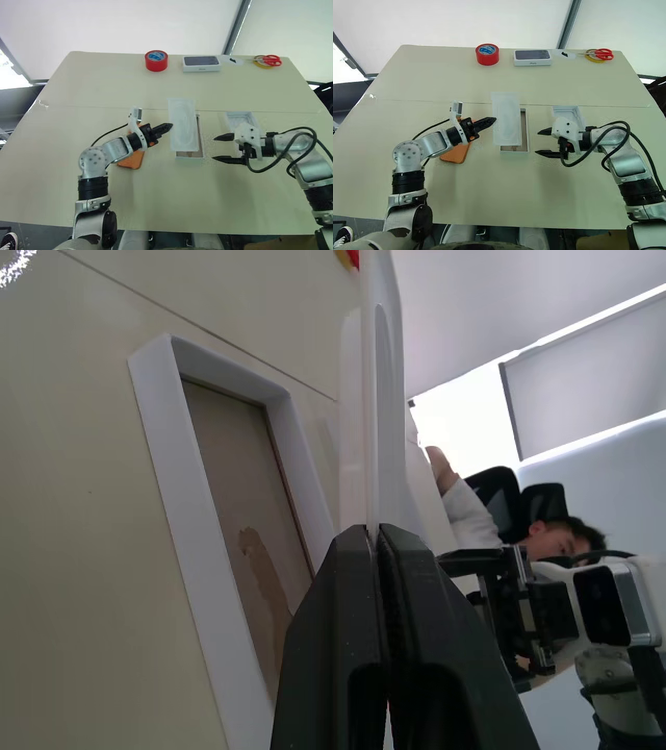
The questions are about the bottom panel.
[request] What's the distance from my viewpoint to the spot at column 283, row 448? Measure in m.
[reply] About 0.268 meters.
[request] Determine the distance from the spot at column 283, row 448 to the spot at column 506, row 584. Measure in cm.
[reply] About 16.8 centimeters.
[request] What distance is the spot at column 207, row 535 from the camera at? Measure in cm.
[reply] About 16.5 centimeters.
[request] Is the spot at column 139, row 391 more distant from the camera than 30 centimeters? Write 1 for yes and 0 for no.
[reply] 0
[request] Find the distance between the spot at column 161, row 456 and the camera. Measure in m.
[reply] About 0.175 meters.
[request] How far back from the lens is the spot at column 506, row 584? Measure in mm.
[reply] About 262 millimeters.
